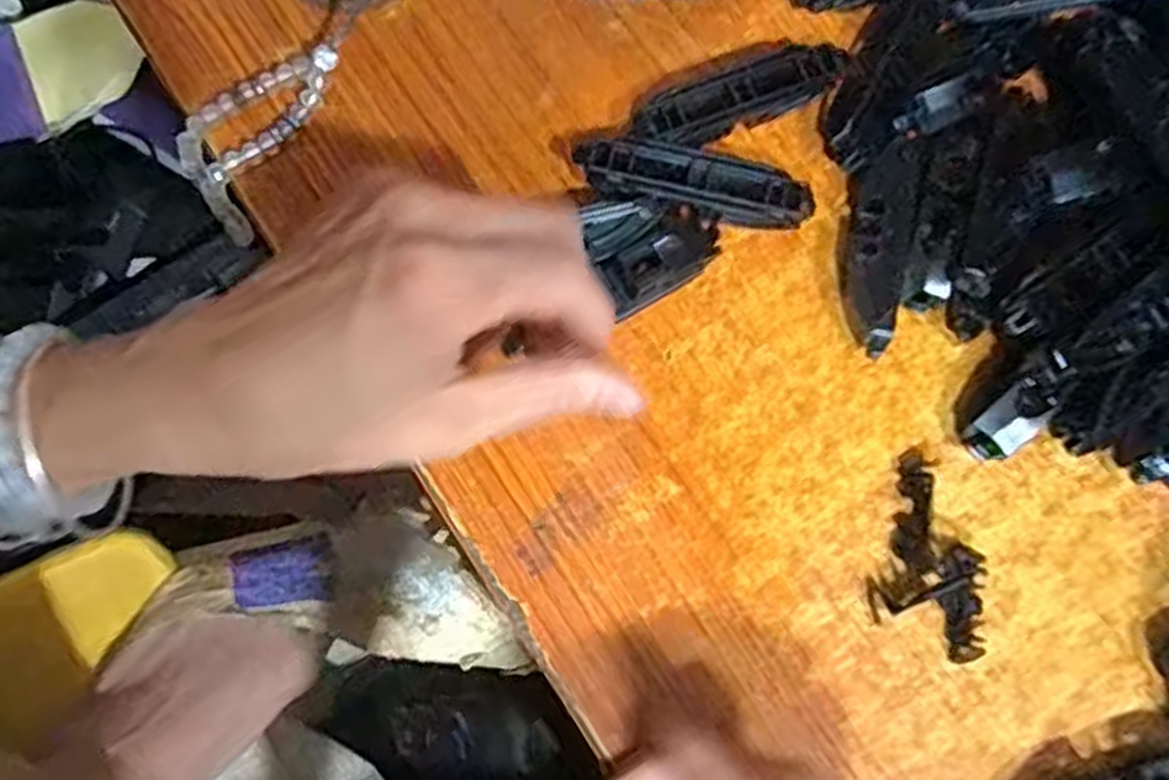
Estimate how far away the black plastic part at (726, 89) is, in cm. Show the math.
Endpoints: (632, 132), (845, 52)
Physical span: about 8.2 cm
Span in the image = sqrt((845 - 632)^2 + (132 - 52)^2) = 228 px
Focal length: about 910 px
Distance = focal length * physical span / span in the image = 910 * 8.2 / 228 = 32.7 cm
